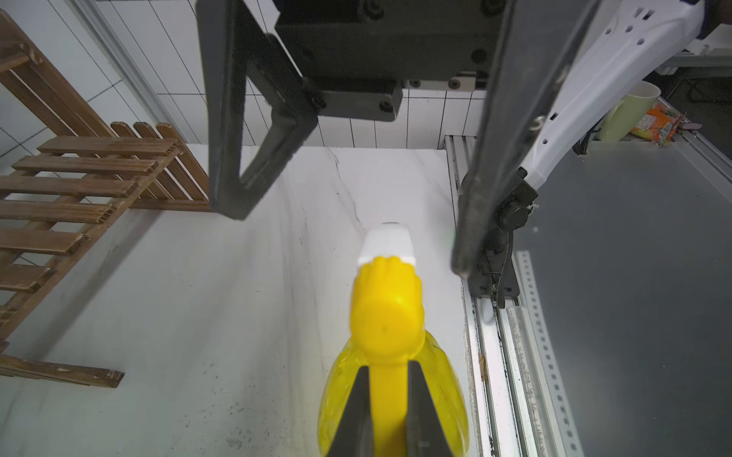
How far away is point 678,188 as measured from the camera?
0.493 metres

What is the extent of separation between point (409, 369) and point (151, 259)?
505mm

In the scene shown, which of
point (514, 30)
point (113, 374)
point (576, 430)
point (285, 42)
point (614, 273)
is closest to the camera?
point (514, 30)

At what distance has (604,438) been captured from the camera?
278 millimetres

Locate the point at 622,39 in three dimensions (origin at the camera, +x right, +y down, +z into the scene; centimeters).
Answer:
(24.8, -18.3, 26.1)

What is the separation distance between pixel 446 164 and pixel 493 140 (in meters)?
0.494

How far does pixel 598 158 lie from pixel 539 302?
384 mm

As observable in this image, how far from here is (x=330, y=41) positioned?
0.351 ft

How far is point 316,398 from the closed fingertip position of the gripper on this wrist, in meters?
0.258

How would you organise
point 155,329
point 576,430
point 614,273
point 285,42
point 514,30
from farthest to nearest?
1. point 614,273
2. point 155,329
3. point 576,430
4. point 285,42
5. point 514,30

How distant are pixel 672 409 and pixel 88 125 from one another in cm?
82.6

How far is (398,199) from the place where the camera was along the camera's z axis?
48.6 cm

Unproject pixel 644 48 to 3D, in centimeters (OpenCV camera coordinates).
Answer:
(25.8, -16.7, 24.9)

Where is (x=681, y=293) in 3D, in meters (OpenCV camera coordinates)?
(0.439, 0.086, 0.371)

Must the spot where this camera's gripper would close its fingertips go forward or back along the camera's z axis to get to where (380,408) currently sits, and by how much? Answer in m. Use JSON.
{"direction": "back", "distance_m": 0.026}

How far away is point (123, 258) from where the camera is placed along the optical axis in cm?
42.0

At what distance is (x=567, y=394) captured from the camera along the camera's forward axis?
0.303 metres

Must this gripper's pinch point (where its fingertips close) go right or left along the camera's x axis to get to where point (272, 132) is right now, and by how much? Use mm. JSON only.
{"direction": "left", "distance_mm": 52}

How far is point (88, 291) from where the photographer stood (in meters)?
0.385

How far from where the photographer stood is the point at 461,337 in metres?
0.341

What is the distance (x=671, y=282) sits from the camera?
381mm

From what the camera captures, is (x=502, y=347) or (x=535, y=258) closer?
(x=502, y=347)

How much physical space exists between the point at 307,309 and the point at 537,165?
35.4cm

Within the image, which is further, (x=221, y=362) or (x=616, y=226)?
(x=616, y=226)

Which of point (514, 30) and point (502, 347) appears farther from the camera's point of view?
point (502, 347)

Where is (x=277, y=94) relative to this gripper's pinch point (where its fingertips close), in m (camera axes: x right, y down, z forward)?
(-0.045, -0.106, 0.018)

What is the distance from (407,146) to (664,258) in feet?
1.652
